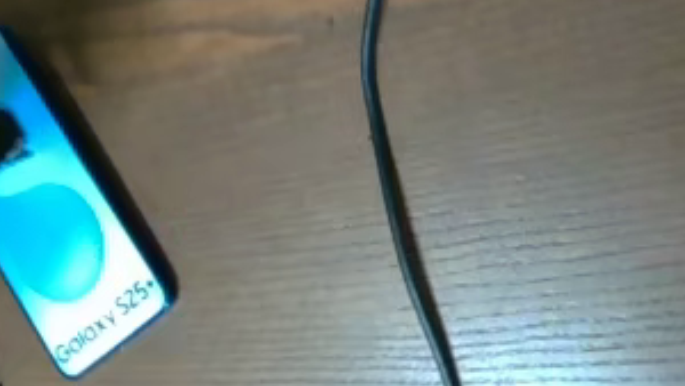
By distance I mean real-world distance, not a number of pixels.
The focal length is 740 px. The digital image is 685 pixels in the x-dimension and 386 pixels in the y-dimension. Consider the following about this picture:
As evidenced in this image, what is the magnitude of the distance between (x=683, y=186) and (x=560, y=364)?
74mm

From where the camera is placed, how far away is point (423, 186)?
0.908 ft

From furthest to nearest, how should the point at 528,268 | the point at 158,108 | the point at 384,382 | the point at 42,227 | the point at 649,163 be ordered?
the point at 42,227, the point at 158,108, the point at 384,382, the point at 528,268, the point at 649,163

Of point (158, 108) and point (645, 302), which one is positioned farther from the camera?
point (158, 108)

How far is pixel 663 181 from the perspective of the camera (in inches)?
9.66

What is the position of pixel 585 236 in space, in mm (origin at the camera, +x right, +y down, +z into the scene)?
(83, 14, 258)

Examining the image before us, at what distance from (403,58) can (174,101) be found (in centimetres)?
10.3

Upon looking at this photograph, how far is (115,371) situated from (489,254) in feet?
0.59

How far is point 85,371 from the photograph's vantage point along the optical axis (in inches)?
13.62

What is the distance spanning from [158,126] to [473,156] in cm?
13.7

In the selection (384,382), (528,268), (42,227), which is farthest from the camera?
(42,227)

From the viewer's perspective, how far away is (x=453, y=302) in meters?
0.28

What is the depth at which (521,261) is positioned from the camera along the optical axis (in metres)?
0.27

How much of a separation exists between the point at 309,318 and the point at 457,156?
0.293ft

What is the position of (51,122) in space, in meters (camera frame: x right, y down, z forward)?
(-0.131, -0.032, 0.329)

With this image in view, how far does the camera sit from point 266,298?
1.012 feet

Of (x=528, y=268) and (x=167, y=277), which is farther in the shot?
(x=167, y=277)

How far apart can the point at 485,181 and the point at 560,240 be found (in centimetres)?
3.2

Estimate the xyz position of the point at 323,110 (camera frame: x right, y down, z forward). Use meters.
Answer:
(-0.008, -0.032, 0.288)

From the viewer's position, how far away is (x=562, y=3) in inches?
9.80

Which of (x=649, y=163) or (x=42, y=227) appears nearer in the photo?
(x=649, y=163)

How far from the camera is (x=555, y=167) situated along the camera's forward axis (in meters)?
0.26

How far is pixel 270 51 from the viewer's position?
0.963 feet
